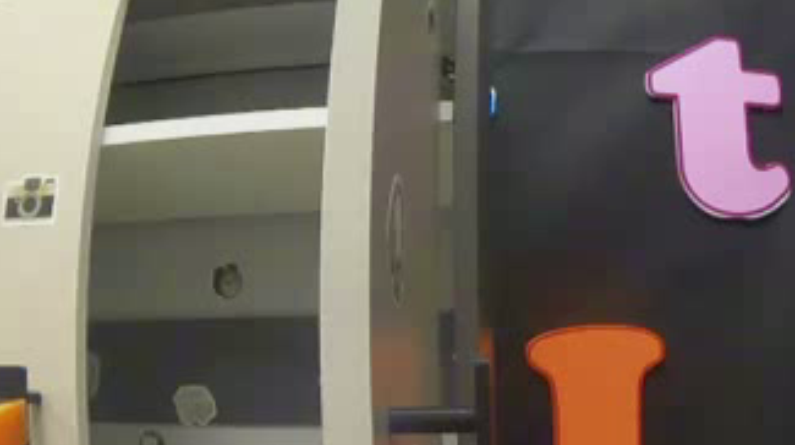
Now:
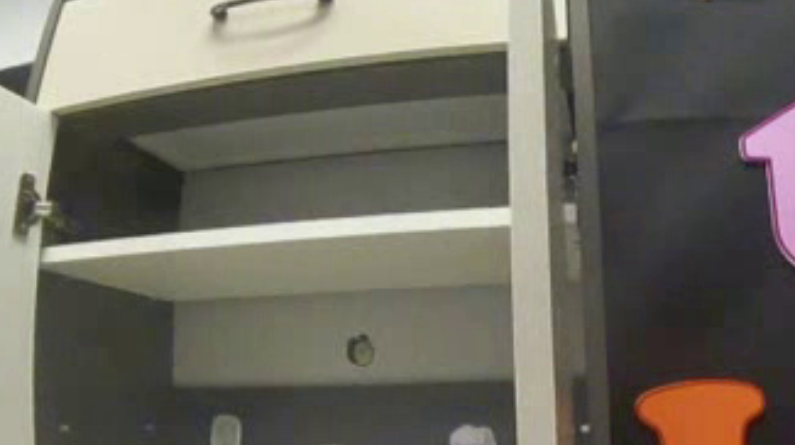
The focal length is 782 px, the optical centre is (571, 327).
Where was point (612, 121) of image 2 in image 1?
[511, 49]
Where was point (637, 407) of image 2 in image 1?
[527, 351]
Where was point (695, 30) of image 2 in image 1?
out of view
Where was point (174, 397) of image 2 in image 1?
hidden
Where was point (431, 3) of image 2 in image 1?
out of view
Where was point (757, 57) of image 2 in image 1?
out of view
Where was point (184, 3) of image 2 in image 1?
out of view
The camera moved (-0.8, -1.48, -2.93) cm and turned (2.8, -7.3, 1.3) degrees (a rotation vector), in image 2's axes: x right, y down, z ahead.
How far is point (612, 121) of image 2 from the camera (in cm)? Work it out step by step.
Same point in image 1: (511, 49)
Lens distortion: too large to triangulate
Estimated depth ≈ 44.7 cm
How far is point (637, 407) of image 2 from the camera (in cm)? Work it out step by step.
Same point in image 1: (527, 351)
Lens distortion: too large to triangulate
Estimated depth ≈ 41.2 cm
